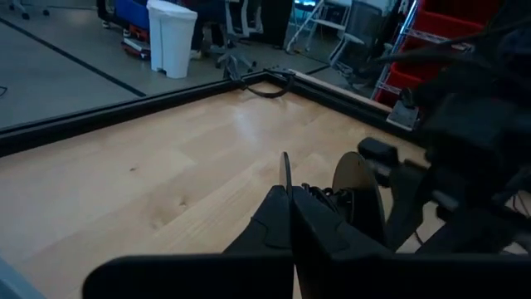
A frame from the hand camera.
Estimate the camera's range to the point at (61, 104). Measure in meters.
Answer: 1.874 m
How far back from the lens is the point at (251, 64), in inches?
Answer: 134.7 in
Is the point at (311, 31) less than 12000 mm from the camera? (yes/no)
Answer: yes
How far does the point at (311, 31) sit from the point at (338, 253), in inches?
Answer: 210.3 in
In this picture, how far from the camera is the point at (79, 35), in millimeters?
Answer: 3216 mm
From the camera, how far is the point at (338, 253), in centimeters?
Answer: 5.8 cm
